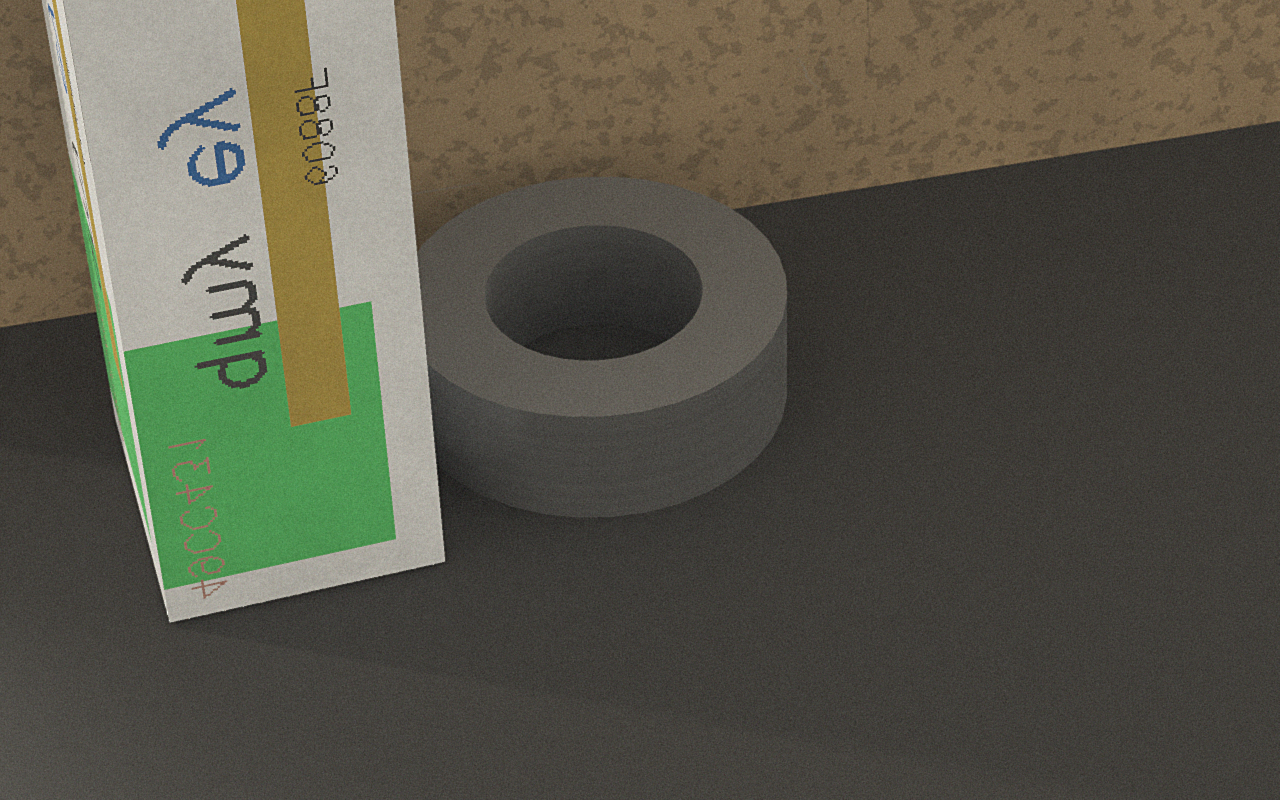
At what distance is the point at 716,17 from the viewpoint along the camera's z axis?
1.589 ft

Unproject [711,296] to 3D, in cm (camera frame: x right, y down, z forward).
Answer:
(1.0, -1.5, 46.1)

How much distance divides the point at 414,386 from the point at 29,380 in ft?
0.275

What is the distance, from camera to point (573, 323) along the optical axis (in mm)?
486

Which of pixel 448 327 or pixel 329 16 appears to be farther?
pixel 448 327

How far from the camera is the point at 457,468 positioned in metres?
0.458

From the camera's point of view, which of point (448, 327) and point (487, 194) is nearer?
point (448, 327)

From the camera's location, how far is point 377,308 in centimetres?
41.4

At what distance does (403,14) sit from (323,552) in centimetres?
8.6

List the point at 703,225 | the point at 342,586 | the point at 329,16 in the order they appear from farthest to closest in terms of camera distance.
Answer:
1. the point at 703,225
2. the point at 342,586
3. the point at 329,16

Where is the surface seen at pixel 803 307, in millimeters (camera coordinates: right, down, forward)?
(25, -14, 489)

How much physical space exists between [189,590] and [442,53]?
9.5 centimetres

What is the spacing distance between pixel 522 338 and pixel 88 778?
10.4 centimetres

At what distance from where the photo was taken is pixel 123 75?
0.381 metres

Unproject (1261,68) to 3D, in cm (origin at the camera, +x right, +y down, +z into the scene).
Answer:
(10.1, -5.4, 51.5)

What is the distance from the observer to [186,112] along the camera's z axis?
38.7cm

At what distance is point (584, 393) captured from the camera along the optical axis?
1.459 ft

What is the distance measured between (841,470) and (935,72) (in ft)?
0.251

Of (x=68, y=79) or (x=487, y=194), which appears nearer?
(x=68, y=79)

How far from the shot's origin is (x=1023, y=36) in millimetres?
500

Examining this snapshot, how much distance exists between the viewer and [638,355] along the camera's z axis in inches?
17.75

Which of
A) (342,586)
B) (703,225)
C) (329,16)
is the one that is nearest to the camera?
(329,16)

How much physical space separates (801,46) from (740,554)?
9.0 cm
